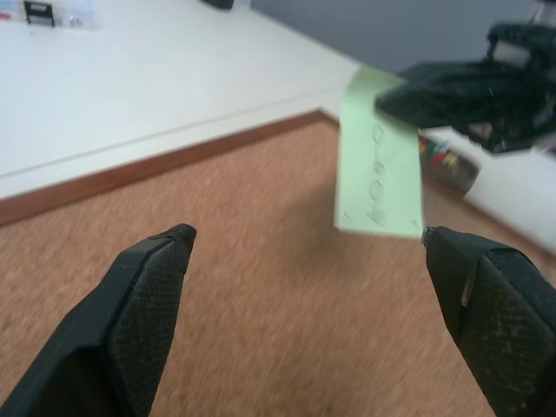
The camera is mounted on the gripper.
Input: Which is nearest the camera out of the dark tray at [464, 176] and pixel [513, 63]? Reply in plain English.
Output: Pretty sure it's pixel [513, 63].
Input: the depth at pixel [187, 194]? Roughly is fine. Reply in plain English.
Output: 0.22m.
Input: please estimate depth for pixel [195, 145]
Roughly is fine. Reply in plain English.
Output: It's roughly 0.26m from the lens.
